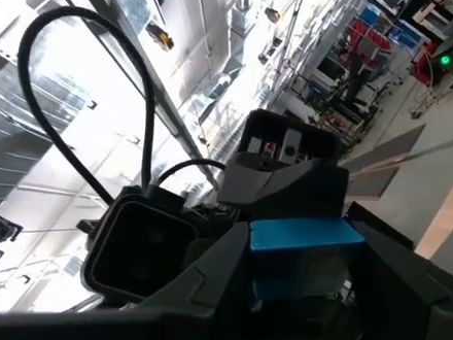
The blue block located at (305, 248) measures 27 millimeters across.
